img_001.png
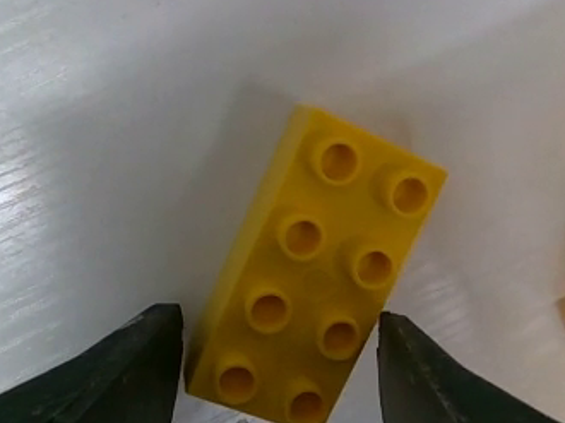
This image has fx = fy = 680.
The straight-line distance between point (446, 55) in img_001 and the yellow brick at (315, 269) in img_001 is 57 mm.
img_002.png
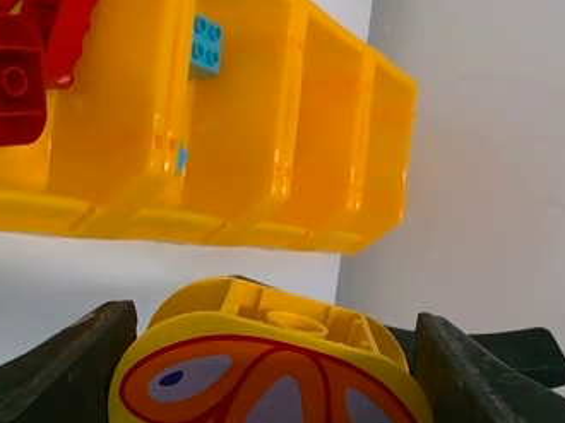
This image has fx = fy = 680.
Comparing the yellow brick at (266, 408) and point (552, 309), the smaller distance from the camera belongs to the yellow brick at (266, 408).
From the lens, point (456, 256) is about 720 mm away.
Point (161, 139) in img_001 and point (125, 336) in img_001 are 43 mm apart.
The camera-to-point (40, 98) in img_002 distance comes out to 331 mm.
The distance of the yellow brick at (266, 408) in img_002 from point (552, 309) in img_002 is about 610 mm.
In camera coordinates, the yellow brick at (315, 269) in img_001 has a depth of 135 mm.
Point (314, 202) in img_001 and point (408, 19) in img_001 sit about 47 mm from each other.
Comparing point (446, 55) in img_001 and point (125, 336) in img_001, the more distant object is point (446, 55) in img_001.
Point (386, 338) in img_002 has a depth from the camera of 143 mm.
